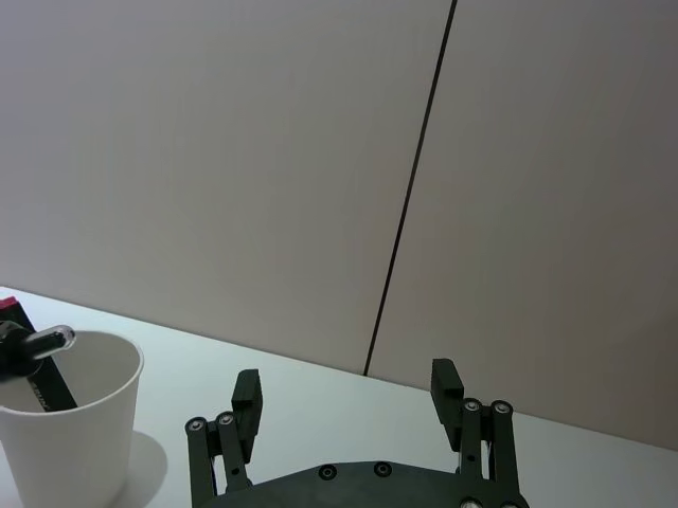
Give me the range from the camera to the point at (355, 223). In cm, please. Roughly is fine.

That's 44 cm.

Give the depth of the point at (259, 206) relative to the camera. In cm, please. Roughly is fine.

The depth is 45 cm.

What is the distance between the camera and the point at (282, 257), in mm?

Somewhere near 466 mm.

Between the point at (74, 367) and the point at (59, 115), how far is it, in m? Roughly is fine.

Roughly 0.30 m in a straight line.

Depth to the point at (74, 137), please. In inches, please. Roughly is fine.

Looks like 18 in.

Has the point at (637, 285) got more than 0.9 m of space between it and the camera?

no

